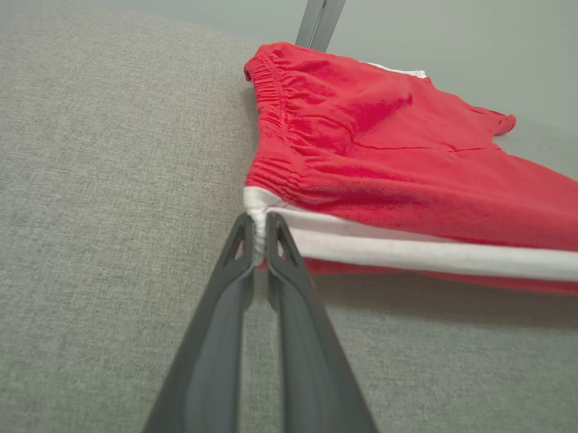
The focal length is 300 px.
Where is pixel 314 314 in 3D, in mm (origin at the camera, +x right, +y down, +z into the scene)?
(6, 22, 69)

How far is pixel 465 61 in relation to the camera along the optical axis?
2.305 feet

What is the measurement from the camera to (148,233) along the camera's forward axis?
0.135 meters

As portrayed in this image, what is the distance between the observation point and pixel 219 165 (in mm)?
174

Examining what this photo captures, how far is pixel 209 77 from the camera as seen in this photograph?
0.237m

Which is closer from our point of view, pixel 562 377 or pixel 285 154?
pixel 285 154

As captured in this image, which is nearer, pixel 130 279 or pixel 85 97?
pixel 130 279

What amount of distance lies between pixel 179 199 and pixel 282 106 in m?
0.088

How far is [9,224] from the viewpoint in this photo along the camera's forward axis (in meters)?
0.116

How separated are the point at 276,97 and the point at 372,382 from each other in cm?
16.2

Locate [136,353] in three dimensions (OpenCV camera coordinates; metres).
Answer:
(-0.058, 0.053, 0.108)

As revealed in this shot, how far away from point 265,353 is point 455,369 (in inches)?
3.68

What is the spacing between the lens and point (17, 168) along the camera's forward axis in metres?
0.132

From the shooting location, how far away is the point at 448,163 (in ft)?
0.761

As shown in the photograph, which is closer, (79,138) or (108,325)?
(108,325)

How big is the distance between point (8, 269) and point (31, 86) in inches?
5.61

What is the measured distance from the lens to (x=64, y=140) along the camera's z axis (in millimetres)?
151

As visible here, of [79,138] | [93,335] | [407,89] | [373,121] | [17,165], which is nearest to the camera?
[93,335]

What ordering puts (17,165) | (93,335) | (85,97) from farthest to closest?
(85,97) > (17,165) > (93,335)

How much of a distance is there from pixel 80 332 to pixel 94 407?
0.027 metres

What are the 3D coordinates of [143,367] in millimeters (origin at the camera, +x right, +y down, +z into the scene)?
(-55, 57, 106)

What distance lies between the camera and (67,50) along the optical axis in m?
0.211

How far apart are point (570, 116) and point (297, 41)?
75.4cm
